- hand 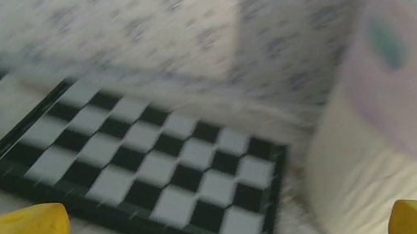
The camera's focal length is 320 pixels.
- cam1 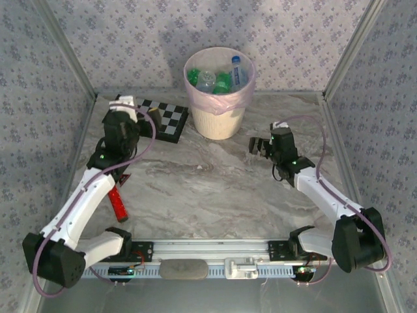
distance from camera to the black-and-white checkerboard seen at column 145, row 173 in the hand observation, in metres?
around 0.395 m

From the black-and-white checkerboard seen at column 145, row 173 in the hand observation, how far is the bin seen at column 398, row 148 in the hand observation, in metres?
around 0.279 m

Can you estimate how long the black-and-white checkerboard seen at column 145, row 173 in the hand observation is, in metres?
around 0.342 m

